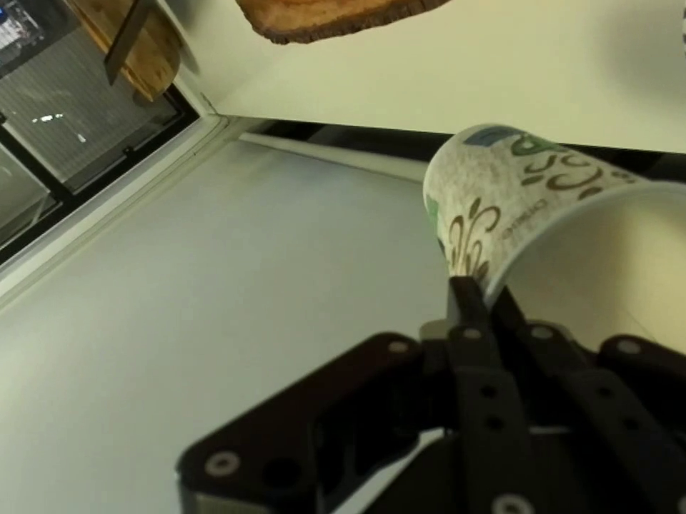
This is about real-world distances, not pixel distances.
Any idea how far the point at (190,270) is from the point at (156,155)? Straight line: 102.2 cm.
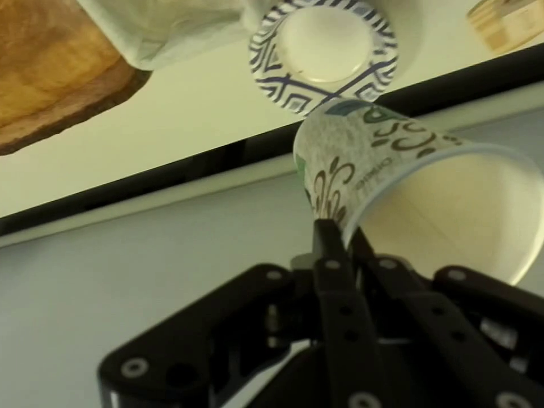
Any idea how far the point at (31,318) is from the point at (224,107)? Straight line: 57.8 cm.
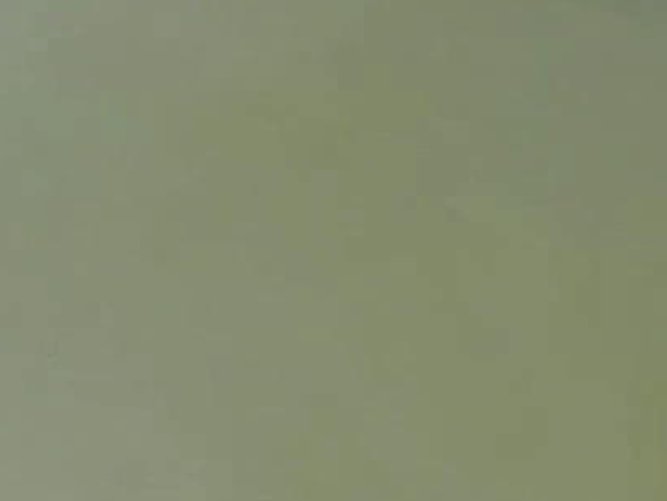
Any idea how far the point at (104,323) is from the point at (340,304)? Straight line: 8.7 cm.
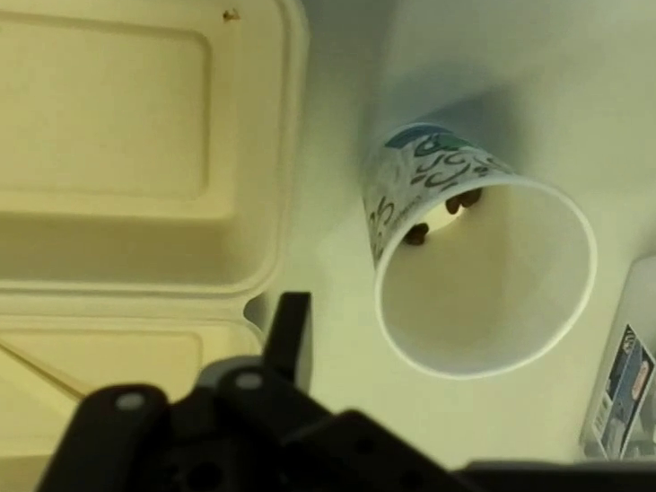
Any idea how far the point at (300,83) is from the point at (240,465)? Straight line: 19.3 cm.
